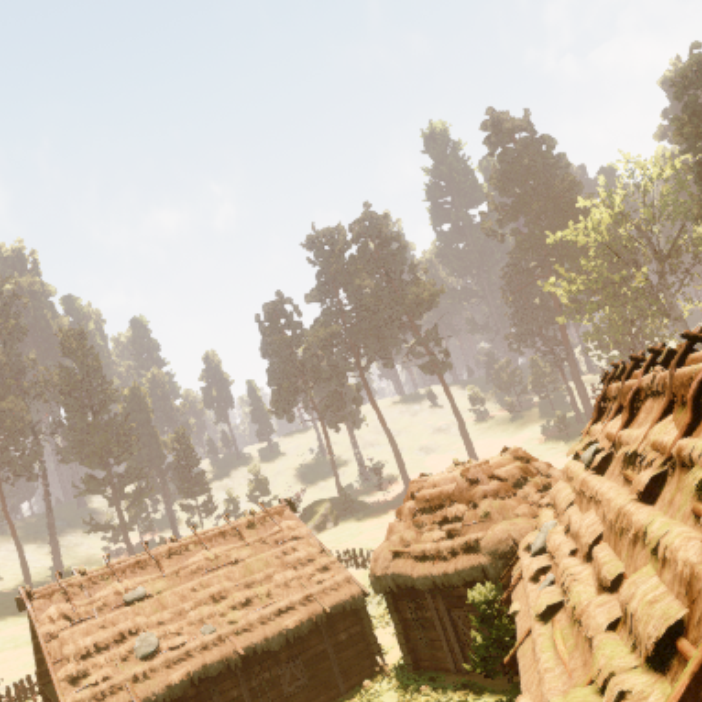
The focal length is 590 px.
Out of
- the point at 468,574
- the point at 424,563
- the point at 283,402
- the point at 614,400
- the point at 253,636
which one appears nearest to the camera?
the point at 614,400

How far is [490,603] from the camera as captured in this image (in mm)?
16033

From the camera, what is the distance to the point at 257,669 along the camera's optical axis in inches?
839

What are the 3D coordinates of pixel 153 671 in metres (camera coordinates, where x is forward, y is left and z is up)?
(19.24, 7.03, -11.38)

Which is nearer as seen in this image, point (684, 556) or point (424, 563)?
point (684, 556)

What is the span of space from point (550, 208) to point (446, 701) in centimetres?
6673

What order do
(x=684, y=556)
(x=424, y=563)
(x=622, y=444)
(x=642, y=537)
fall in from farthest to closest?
(x=424, y=563) > (x=622, y=444) > (x=642, y=537) > (x=684, y=556)

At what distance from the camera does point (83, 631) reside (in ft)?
65.7

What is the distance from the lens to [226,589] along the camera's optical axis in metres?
23.0

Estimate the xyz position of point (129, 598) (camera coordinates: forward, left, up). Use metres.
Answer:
(21.55, 8.78, -9.78)

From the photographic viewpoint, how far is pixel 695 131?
150ft

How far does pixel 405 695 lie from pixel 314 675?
198 inches

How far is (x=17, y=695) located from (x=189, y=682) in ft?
55.3

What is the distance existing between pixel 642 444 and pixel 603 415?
611cm

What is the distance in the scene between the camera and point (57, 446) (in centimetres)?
7341

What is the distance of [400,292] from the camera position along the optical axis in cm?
8154

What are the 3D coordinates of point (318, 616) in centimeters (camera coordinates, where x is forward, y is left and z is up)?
(2305, 142, -1086)

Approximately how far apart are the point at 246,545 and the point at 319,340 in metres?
50.5

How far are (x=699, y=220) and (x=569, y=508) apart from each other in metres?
36.2

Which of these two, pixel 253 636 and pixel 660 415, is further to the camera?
pixel 253 636

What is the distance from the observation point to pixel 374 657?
24.0m

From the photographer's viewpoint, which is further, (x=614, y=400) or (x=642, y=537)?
(x=614, y=400)

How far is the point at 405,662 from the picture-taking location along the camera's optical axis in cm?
2084
